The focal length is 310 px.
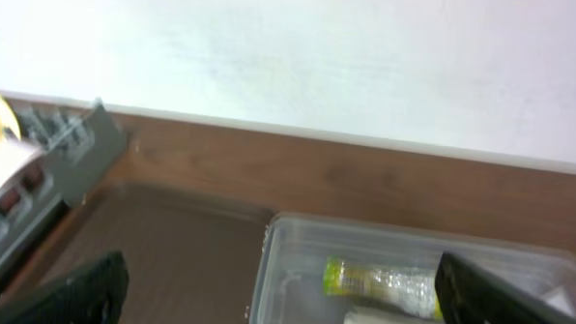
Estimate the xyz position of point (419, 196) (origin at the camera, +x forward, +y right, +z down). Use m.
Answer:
(0.505, 0.210, 0.055)

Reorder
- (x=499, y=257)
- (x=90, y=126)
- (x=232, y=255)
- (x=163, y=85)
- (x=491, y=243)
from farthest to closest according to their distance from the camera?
(x=163, y=85) → (x=90, y=126) → (x=491, y=243) → (x=232, y=255) → (x=499, y=257)

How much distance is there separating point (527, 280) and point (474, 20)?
0.322 meters

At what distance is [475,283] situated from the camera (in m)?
0.078

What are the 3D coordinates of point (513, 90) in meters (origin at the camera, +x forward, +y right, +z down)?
(0.468, 0.331, -0.105)

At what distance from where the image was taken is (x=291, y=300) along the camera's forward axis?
0.380 m

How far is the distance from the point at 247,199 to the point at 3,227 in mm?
312

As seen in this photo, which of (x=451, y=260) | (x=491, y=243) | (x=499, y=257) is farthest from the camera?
(x=491, y=243)

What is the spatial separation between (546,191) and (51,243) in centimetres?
75.9

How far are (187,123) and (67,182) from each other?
239mm

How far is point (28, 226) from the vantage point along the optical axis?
0.399 meters

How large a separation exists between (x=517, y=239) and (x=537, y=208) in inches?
3.18

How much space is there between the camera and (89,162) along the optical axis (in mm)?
486

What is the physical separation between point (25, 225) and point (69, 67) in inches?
13.26

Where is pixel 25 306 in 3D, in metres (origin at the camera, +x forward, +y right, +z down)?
(0.060, -0.052, 0.029)

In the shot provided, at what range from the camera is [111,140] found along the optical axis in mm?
528

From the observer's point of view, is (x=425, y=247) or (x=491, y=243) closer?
(x=425, y=247)

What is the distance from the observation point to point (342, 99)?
0.533 m

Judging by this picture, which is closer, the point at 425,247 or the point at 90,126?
the point at 425,247

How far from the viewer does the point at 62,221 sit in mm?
449

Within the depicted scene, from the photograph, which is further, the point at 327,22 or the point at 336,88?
the point at 336,88

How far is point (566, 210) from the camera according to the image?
495 millimetres

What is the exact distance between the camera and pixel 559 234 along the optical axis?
1.521 feet
